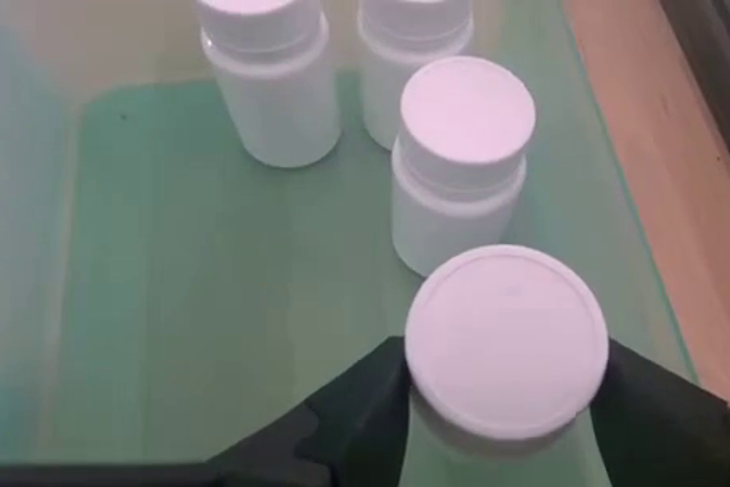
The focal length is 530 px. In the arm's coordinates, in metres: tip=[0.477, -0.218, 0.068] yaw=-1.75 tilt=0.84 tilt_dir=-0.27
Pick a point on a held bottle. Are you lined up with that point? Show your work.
Held bottle: pixel (505, 341)
Going straight down, the gripper lands at: (494, 376)
Offset right in the image ~ -0.001 m
Offset up in the image ~ 0.001 m
Image right, in the arm's axes = (cos(yaw), sin(yaw)) = (cos(-1.75), sin(-1.75)) = (-0.178, -0.984)
Image up, in the arm's axes = (-sin(yaw), cos(yaw)) = (0.984, -0.178)
Move = offset right * image right + offset up * image up = -0.001 * (-0.178, -0.984) + 0.001 * (0.984, -0.178) = (0.001, 0.001) m
Target = tip + move = (0.477, -0.218) + (0.001, 0.001) = (0.478, -0.217) m
Distance to move = sqrt(0.001**2 + 0.001**2) = 0.001 m
Lined up (within 0.02 m)? 0.001 < 0.02, so yes
